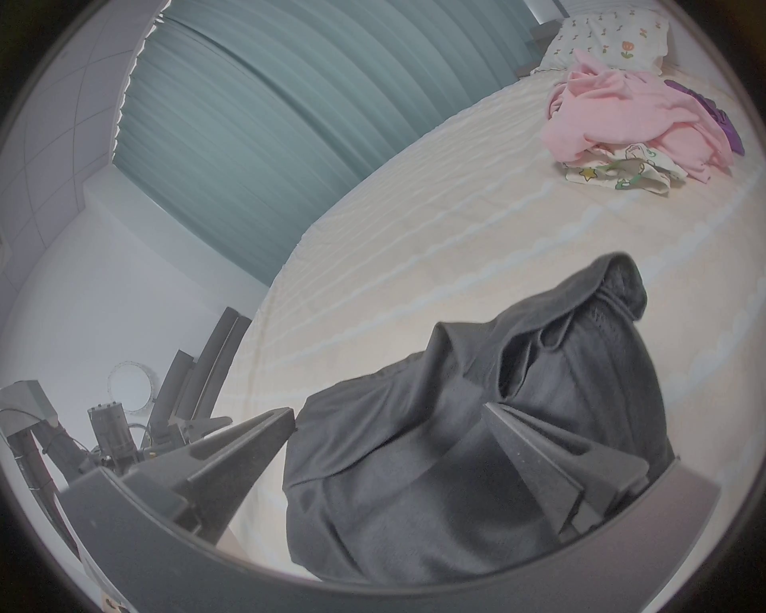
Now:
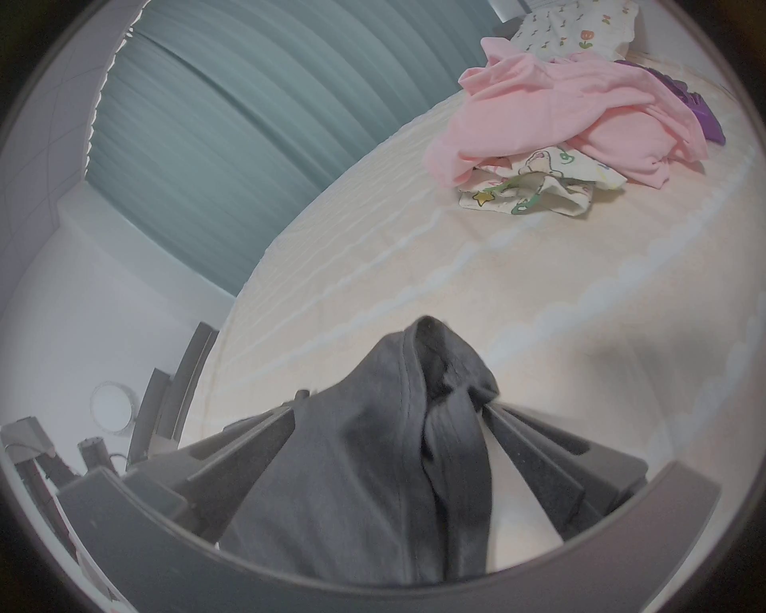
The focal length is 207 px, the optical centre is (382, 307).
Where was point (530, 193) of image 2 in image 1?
[628, 174]
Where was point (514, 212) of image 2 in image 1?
[617, 187]
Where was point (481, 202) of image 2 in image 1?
[587, 178]
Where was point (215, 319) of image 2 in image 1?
[242, 305]
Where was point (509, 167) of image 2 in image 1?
[611, 152]
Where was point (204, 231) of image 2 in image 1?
[238, 217]
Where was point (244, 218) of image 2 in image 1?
[280, 206]
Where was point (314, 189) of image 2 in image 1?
[354, 178]
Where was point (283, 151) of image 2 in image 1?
[324, 140]
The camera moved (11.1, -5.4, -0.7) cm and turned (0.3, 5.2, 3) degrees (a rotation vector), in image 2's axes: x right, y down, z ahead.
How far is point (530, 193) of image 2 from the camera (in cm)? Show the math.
In image 1: (628, 174)
Lens distortion: too large to triangulate
Estimated depth: about 12.1 cm
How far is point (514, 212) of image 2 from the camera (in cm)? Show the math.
In image 1: (617, 187)
Lens distortion: too large to triangulate
Estimated depth: about 14.1 cm
